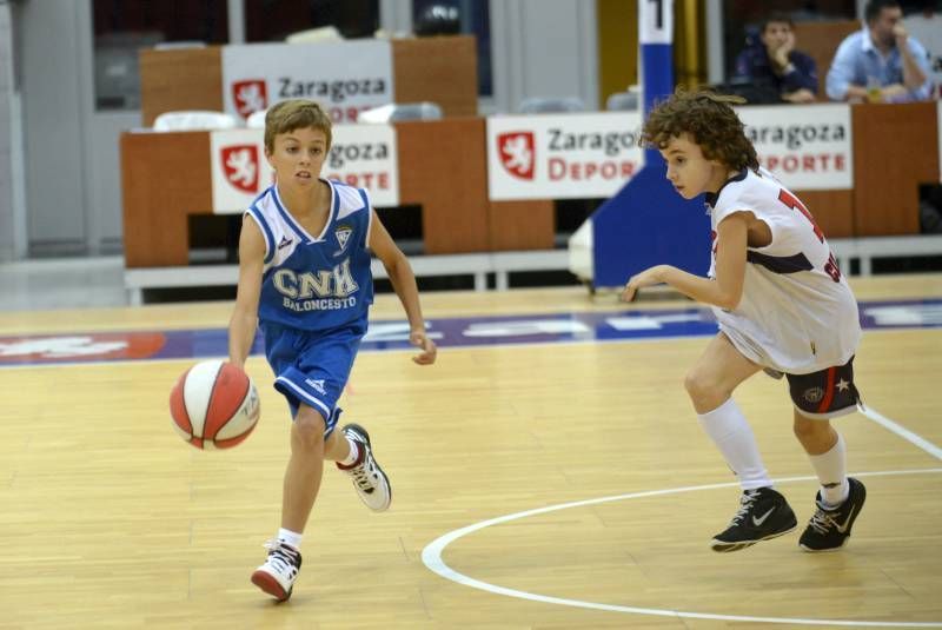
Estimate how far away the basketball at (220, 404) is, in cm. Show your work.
Opposite edges: (168, 404), (260, 404)
Actual size ≈ 25.6 cm
Size in pixels = 260 - 168 = 92 px
Focal length ≈ 2820 px
Distance from the camera = focal length * actual size / size in pixels = 2820 * 25.6 / 92 = 784.7 cm
